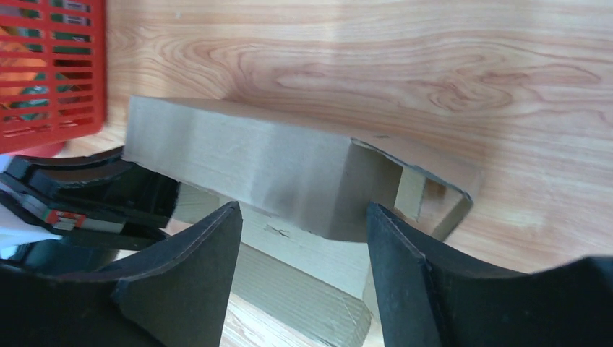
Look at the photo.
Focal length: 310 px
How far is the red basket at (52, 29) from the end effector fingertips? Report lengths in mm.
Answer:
roughly 365 millimetres
